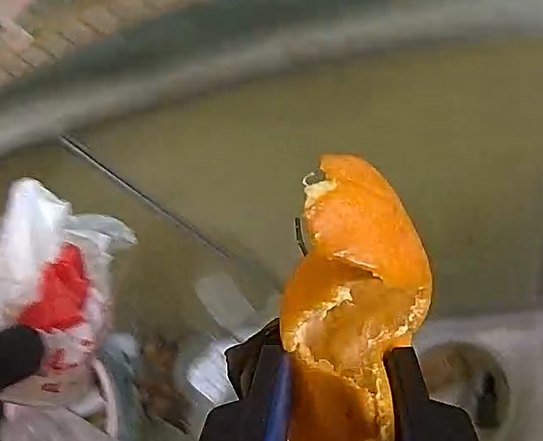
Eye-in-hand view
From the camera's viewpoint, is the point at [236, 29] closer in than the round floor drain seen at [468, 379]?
yes
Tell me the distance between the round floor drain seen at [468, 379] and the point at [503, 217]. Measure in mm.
361 mm
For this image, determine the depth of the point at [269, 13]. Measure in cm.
22.0 cm
